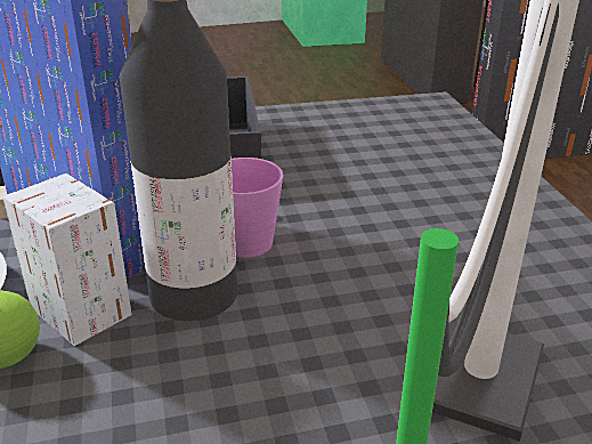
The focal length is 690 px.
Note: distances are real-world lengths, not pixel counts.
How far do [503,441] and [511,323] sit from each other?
151 millimetres

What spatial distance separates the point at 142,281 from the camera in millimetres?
725

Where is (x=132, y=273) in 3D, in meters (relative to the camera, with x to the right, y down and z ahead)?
(-0.170, 0.054, 0.731)

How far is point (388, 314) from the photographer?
67.9cm

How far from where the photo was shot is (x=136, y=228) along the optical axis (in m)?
0.713

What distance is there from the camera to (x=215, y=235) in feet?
2.075

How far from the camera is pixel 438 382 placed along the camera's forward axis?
1.900 ft

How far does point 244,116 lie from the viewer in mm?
1058

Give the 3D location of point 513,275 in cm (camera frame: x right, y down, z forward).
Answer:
(16.9, 4.2, 52.7)

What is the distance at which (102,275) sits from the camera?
0.633 metres

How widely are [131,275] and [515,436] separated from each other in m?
0.411

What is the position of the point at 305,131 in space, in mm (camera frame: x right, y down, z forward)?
(14, -136, 1044)

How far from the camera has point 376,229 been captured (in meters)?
0.811

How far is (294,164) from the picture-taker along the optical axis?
951mm
